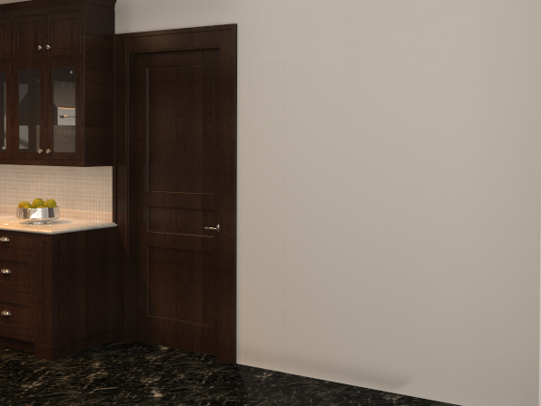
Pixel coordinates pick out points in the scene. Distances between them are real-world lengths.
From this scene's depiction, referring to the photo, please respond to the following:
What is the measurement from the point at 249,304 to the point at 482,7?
2491 mm

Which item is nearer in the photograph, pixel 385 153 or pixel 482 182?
pixel 482 182

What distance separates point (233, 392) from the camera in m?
4.97

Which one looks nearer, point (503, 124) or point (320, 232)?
point (503, 124)

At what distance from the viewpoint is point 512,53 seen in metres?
4.34

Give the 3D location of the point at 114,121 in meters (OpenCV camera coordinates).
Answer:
(-1.17, -0.62, 6.06)

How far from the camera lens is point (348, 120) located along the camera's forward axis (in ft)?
16.3

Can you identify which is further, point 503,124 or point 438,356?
point 438,356

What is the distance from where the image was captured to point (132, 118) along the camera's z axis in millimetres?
6042

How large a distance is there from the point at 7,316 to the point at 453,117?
11.7ft

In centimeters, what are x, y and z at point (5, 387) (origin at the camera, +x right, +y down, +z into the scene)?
(-163, 114, 511)

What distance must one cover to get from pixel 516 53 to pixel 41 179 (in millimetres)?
3997

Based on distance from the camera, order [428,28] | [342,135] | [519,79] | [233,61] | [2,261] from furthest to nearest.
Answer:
[2,261] > [233,61] > [342,135] > [428,28] > [519,79]

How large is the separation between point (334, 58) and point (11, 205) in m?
3.30

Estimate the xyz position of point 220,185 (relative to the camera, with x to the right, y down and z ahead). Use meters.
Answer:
(-0.34, -0.12, 5.55)

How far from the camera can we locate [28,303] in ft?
19.1

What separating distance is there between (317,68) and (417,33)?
2.35 feet

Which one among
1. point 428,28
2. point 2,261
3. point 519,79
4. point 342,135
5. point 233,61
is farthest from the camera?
point 2,261

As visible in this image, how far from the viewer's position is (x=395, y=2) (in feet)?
15.5

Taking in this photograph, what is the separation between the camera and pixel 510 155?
14.4 ft

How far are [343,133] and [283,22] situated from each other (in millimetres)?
863

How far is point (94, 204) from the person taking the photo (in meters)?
6.27

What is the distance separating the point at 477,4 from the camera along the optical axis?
443 centimetres
